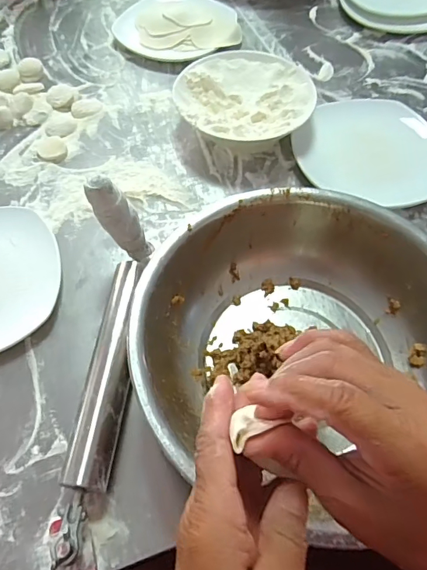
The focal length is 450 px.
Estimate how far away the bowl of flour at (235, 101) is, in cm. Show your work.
Opposite edges: (173, 101), (317, 101)
Physical size ~ 18.8 cm
Size in pixels = 317 - 173 = 144 px
Distance from the camera = focal length * physical size / size in pixels = 450 * 18.8 / 144 = 58.8 cm
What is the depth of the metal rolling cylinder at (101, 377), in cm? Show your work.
Opposite edges: (138, 263), (81, 490)
Physical size ~ 21.4 cm
Size in pixels = sqrt((138 - 81)**2 + (490 - 263)**2) = 234 px
Distance from the camera = focal length * physical size / size in pixels = 450 * 21.4 / 234 = 41.2 cm
